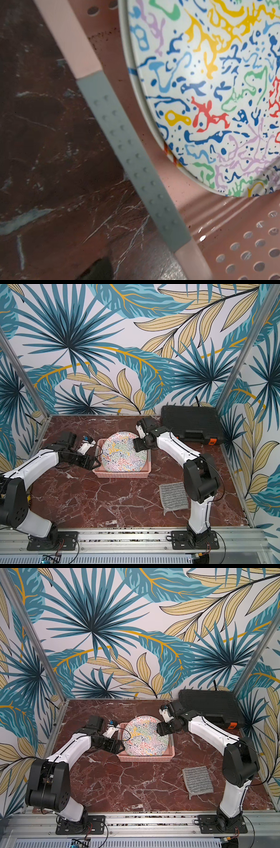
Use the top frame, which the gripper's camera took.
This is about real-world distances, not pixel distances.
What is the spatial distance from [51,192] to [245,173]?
0.146 m

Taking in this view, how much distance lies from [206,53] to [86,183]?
12.1 centimetres

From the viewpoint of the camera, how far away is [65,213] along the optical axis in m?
0.171

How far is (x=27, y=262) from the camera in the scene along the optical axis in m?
0.167

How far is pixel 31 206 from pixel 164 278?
0.111 m

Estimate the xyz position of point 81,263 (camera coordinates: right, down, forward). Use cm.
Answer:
(-3.9, 8.4, 16.9)

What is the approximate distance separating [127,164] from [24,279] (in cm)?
12.7

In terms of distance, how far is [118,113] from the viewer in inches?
3.72

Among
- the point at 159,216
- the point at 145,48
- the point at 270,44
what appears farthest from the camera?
the point at 270,44

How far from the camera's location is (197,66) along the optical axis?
0.411 ft

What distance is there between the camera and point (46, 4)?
9.6 centimetres

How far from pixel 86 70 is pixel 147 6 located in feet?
0.142

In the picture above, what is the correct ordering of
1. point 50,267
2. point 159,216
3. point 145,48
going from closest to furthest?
point 159,216, point 145,48, point 50,267

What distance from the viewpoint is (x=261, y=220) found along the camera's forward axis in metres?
0.157

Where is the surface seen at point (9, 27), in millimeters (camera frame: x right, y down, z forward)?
(-82, -71, 177)

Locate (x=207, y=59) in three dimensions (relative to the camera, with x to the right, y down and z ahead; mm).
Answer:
(42, -47, 126)

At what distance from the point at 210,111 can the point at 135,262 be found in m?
0.124

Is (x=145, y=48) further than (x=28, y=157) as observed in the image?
No

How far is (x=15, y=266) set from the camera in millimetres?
166

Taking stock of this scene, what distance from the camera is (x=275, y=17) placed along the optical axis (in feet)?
0.426

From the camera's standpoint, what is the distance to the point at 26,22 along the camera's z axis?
0.178 meters

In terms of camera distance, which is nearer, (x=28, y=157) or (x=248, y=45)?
(x=248, y=45)

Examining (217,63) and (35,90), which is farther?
(35,90)
